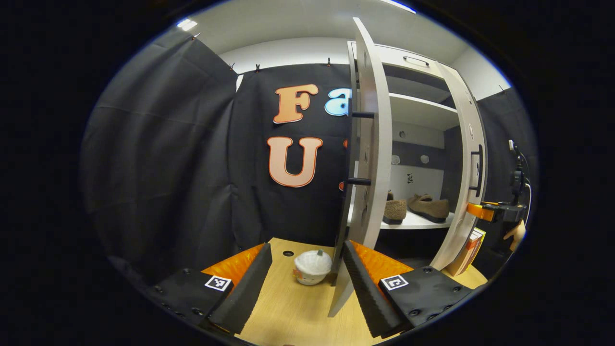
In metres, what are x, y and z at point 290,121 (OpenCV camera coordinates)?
(-0.092, -0.358, 0.838)

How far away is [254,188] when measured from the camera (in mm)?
926

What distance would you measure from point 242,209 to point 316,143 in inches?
25.15

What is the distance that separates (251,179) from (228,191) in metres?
0.172

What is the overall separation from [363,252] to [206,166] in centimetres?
87.2

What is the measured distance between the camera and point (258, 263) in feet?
0.344

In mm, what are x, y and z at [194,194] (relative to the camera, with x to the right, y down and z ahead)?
(-595, 112, 657)

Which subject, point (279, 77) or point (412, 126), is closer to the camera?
point (412, 126)

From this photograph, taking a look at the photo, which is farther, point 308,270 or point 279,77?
point 279,77

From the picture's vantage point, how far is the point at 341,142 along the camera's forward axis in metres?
0.792

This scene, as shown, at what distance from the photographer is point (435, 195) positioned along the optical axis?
592mm

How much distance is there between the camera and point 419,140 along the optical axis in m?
0.594

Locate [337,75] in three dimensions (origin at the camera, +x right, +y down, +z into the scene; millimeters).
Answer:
(193, -716, 759)

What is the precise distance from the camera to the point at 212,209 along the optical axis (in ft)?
2.528

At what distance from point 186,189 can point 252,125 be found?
0.577 m

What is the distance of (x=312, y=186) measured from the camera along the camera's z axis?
0.857 metres

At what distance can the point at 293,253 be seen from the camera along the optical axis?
2.678 ft

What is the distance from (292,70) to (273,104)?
32.3 cm

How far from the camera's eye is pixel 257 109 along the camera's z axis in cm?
87.3

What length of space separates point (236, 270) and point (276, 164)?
0.821 meters

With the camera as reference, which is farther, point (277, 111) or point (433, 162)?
point (277, 111)
